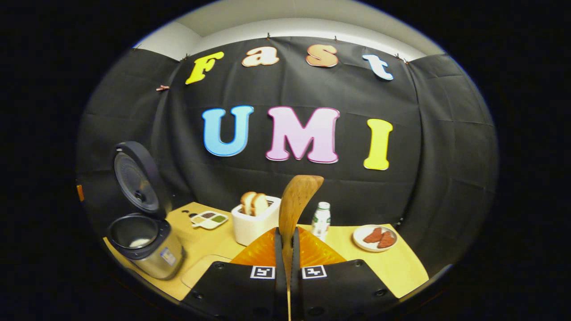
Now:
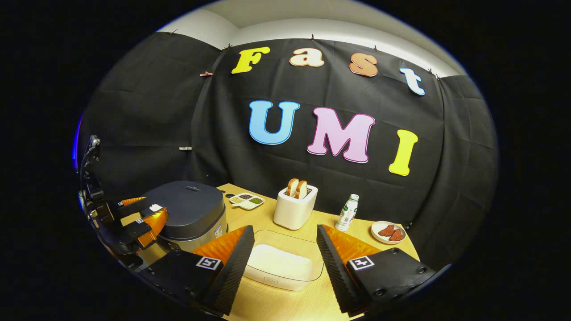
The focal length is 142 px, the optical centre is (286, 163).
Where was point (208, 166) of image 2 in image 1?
[173, 185]
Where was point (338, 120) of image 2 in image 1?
[297, 118]
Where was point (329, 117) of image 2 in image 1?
[287, 117]
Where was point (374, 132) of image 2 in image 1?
[341, 126]
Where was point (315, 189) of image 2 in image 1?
[277, 200]
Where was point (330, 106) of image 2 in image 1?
[286, 104]
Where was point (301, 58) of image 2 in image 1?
[255, 58]
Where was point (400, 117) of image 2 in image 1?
[368, 106]
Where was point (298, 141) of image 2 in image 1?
[257, 149]
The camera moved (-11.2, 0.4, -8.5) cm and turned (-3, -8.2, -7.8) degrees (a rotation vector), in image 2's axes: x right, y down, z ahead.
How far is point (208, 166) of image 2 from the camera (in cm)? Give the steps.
Same point in image 1: (173, 185)
Lens distortion: too large to triangulate
Depth ≈ 86.9 cm
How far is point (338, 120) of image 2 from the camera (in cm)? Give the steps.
Same point in image 1: (297, 118)
Lens distortion: too large to triangulate
Depth ≈ 74.7 cm
